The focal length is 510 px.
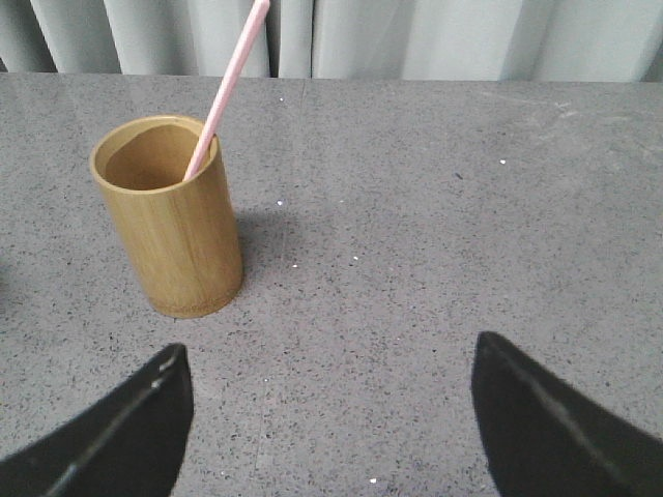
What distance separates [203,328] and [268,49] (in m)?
0.40

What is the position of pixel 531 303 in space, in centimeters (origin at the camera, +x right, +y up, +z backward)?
(15.9, -5.3, -40.1)

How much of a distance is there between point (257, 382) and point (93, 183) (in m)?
0.28

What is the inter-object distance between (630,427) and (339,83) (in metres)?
0.60

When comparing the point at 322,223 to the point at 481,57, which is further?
the point at 481,57

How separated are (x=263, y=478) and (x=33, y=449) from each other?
26.3 cm

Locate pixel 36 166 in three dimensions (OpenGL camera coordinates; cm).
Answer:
(-29.2, 7.1, -51.7)

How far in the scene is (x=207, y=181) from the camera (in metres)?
0.31

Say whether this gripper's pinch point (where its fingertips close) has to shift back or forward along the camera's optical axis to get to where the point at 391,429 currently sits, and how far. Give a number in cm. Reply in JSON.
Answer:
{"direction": "forward", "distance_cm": 21.4}

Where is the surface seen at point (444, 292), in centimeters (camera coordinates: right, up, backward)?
(9.3, -4.5, -40.8)

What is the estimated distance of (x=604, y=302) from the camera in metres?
0.40

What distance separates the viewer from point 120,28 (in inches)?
23.99

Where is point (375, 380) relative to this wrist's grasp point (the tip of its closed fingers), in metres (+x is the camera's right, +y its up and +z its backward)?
(0.030, -0.068, -0.238)

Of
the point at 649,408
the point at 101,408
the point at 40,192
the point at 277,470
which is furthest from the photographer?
the point at 40,192

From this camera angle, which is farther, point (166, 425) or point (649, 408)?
point (649, 408)

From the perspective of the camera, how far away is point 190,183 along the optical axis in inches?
11.88

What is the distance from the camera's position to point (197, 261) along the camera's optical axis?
0.35 metres

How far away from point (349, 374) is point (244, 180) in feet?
0.76

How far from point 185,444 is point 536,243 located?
1.316ft

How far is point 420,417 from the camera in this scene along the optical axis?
1.102ft

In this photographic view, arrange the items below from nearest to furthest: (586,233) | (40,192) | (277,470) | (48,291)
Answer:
(277,470) → (48,291) → (586,233) → (40,192)

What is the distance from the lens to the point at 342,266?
0.43m

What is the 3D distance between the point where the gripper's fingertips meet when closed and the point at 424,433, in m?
0.24

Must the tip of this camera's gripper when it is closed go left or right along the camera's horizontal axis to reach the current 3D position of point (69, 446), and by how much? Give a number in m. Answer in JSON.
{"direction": "left", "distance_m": 0.040}

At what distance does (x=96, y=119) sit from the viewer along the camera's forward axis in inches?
22.65

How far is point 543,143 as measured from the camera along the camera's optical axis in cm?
55.0
